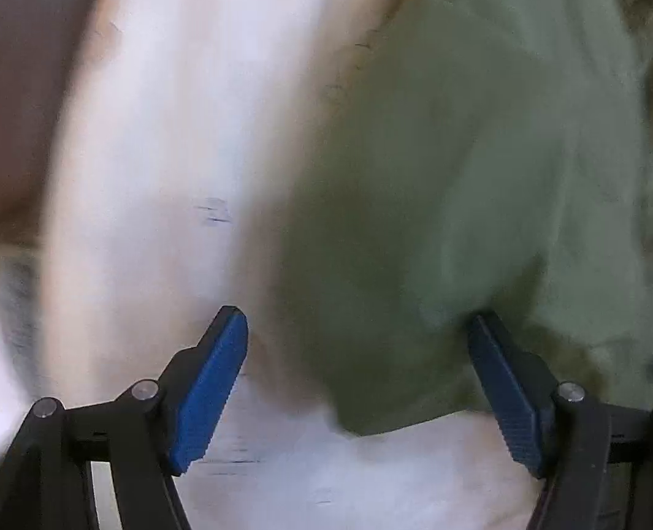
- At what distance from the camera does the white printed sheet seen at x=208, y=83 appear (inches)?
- About 4.2 inches.
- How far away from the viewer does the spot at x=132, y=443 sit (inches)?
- About 2.5 inches.
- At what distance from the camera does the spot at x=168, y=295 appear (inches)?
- About 4.2 inches.
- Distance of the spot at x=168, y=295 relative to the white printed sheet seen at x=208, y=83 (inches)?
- About 2.6 inches.
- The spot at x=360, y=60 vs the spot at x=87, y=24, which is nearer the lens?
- The spot at x=87, y=24.
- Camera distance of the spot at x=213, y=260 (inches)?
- About 4.4 inches.
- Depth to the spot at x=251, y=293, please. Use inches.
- About 4.7 inches.
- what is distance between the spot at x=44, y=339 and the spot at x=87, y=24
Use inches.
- About 4.0 inches.
